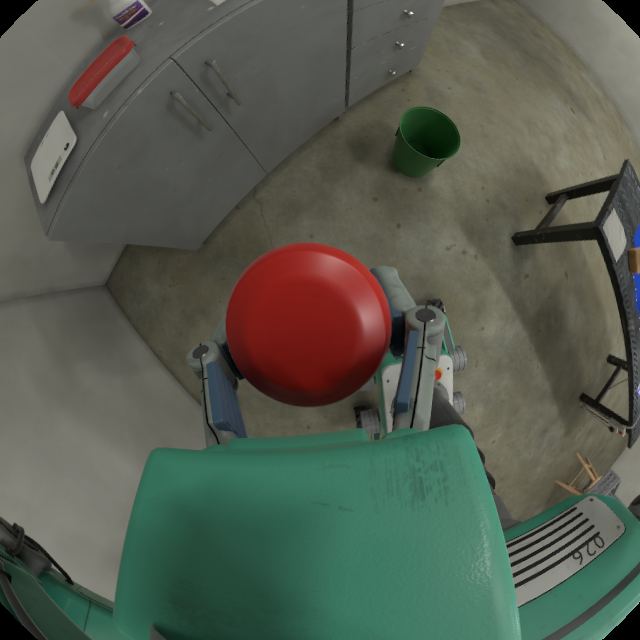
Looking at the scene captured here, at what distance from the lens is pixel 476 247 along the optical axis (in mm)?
1009

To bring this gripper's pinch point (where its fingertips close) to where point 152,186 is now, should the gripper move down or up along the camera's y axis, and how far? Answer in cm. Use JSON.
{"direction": "up", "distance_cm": 33.9}

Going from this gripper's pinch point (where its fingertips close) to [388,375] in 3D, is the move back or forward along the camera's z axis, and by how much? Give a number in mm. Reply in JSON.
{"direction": "forward", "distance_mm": 606}

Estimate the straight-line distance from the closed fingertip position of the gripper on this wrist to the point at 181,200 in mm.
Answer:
769

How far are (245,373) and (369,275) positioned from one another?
0.056 meters

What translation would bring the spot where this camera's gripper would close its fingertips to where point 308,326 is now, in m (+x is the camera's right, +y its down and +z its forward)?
(0.000, 0.008, -0.046)

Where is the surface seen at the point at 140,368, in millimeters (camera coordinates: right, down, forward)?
(-909, 246, 1067)

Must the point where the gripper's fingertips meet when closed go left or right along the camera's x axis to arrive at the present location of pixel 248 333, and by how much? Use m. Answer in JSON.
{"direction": "left", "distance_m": 0.020}

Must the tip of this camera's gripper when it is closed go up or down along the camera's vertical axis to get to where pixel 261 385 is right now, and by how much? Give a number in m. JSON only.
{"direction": "down", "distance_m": 0.030}

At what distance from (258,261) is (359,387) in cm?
5.6

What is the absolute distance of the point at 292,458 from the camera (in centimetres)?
4.2

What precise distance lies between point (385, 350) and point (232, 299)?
0.183 feet

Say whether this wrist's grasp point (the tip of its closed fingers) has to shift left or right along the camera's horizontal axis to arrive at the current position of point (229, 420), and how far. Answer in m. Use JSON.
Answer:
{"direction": "left", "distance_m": 0.025}

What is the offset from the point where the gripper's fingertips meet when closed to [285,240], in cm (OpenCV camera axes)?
(-14.5, -33.6, 93.8)

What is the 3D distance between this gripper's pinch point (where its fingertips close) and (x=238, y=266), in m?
1.063

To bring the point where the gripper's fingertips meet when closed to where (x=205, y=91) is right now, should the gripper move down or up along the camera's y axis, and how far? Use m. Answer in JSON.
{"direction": "up", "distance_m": 0.494}

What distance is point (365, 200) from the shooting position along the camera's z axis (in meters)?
1.010

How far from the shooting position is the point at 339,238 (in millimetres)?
1049

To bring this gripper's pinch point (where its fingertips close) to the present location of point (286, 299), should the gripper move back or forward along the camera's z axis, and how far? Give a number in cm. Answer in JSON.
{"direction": "back", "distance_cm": 4.7}

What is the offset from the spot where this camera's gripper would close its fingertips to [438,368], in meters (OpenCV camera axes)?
(0.364, 0.154, 0.590)
